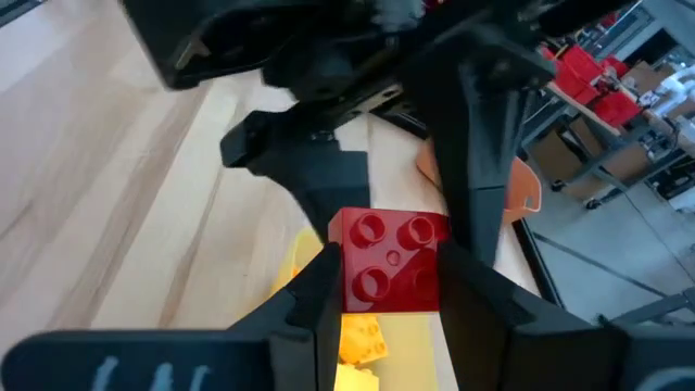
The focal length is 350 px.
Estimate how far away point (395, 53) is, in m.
0.117
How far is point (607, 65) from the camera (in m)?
3.122
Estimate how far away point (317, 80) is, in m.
0.127
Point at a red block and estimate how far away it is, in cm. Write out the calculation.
Position in the image: (389, 239)
Endpoints: (388, 211), (388, 312)
Apparent span = 312 - 211 = 101 px
Physical span ≈ 2.9 cm
Depth = focal length * physical span / apparent span = 350 * 2.9 / 101 = 10.0 cm
